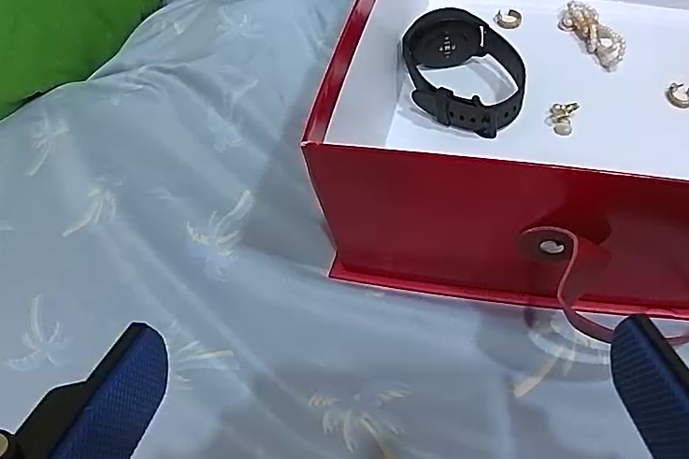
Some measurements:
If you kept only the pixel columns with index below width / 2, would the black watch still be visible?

No

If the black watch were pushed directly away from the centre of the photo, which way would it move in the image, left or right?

Right

